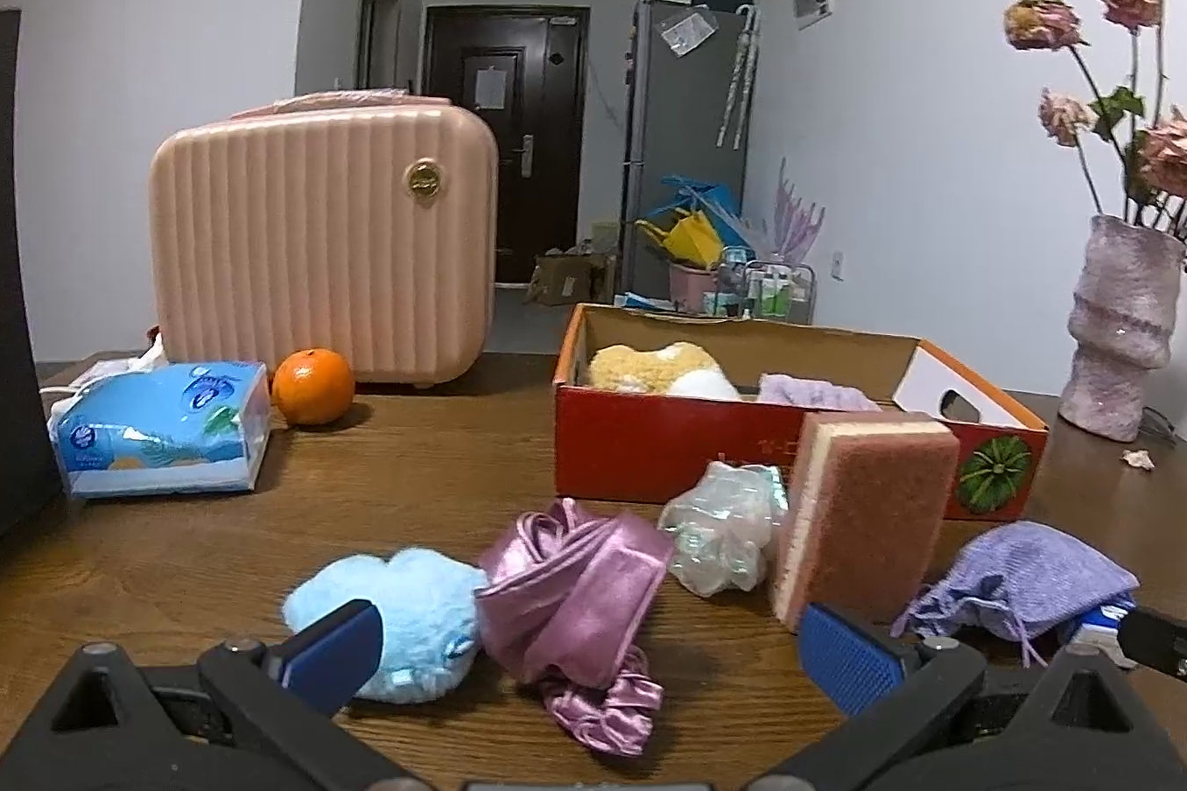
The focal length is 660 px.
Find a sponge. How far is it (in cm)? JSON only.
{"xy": [870, 480], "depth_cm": 25.4}
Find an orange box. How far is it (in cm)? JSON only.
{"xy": [622, 445], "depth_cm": 37.5}
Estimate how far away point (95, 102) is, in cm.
205.3
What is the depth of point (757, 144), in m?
2.680
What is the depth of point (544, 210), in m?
4.611
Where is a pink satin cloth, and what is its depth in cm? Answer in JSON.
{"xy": [574, 579], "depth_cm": 21.9}
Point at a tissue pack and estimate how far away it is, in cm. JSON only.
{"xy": [170, 430], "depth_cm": 33.7}
